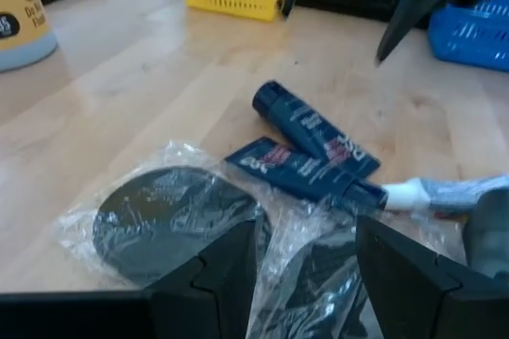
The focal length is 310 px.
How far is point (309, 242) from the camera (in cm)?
14.2
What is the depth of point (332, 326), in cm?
12.1
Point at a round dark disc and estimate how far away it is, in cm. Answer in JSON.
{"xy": [176, 207], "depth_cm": 16.2}
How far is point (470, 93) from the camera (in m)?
0.313
